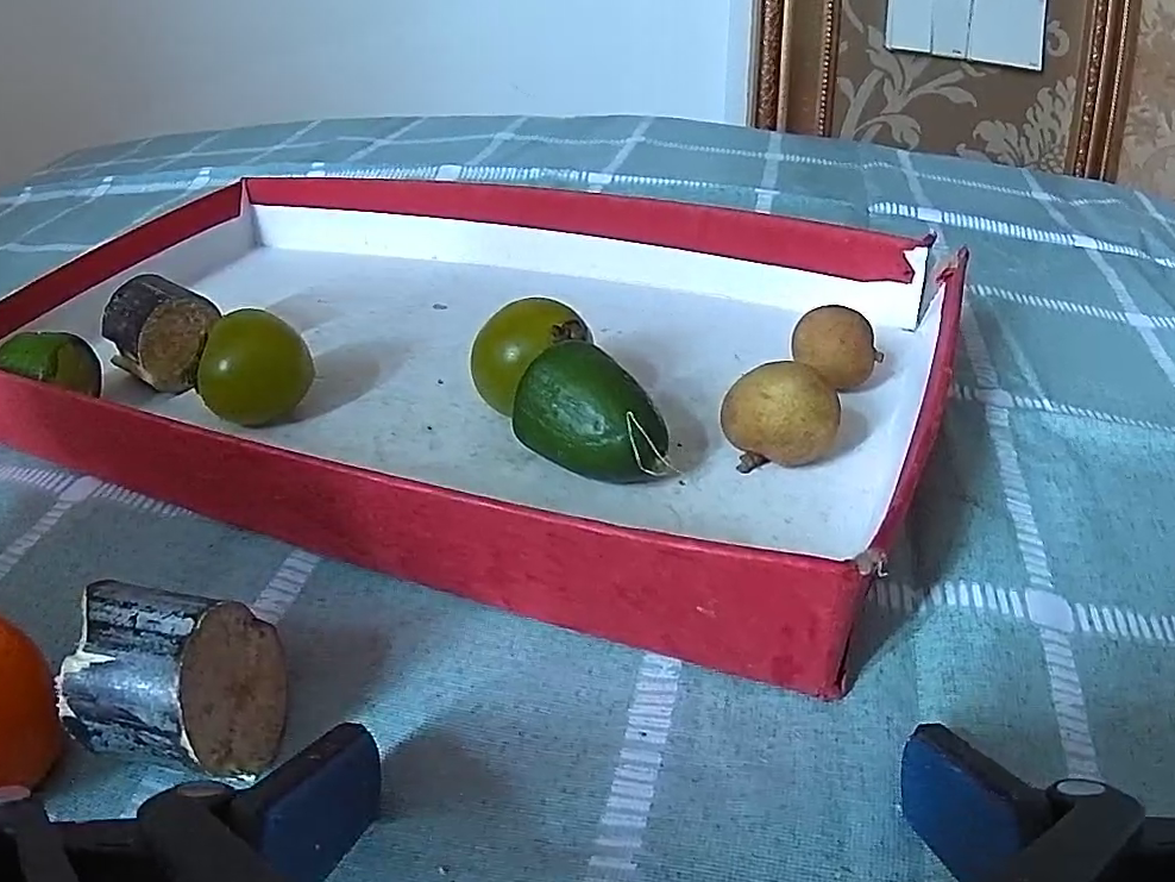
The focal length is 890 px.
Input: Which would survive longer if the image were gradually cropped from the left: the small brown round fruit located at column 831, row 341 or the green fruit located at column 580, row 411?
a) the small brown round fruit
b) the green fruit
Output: a
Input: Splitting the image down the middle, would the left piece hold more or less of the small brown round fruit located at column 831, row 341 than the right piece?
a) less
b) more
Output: a
